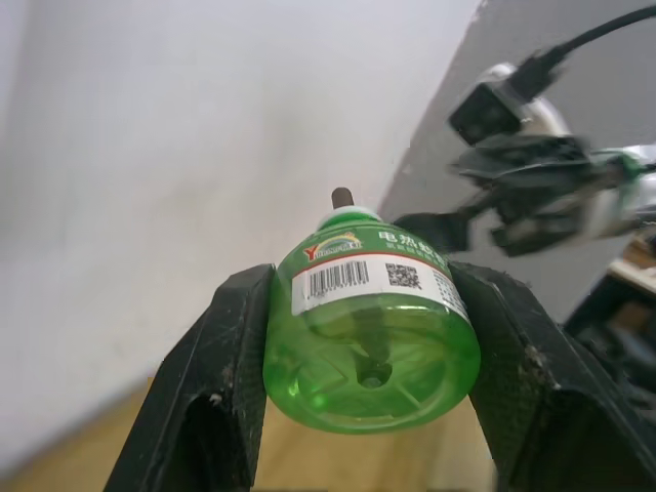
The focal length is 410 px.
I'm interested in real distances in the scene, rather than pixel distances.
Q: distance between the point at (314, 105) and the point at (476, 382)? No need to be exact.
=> 0.31m.
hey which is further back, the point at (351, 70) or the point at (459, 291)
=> The point at (351, 70).
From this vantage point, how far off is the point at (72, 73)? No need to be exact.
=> 0.16m.
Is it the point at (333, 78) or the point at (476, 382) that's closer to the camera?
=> The point at (476, 382).
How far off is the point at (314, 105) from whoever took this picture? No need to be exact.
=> 0.35m.
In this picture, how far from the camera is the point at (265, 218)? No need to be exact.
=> 0.38m.
